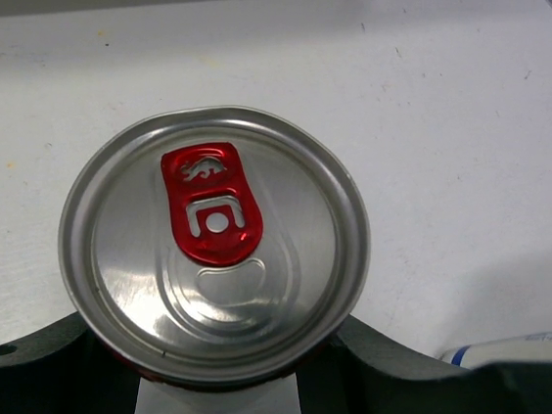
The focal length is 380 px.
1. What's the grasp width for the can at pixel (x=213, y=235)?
67 mm
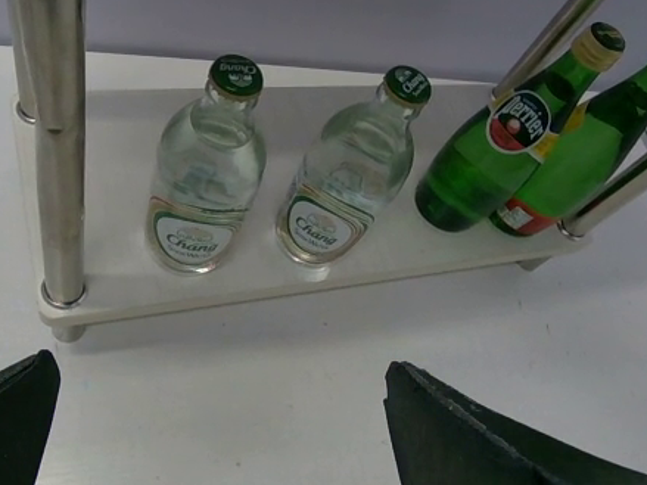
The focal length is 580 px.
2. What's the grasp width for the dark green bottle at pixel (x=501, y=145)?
52 mm
